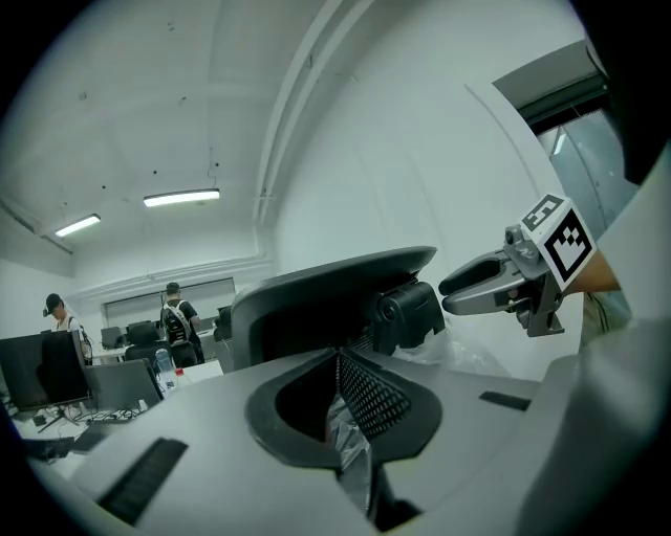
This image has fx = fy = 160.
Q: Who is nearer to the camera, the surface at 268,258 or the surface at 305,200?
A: Looks like the surface at 305,200.
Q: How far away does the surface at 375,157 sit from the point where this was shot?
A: Looks like 36.1 in.
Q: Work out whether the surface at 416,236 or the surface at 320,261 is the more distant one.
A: The surface at 320,261, by depth.
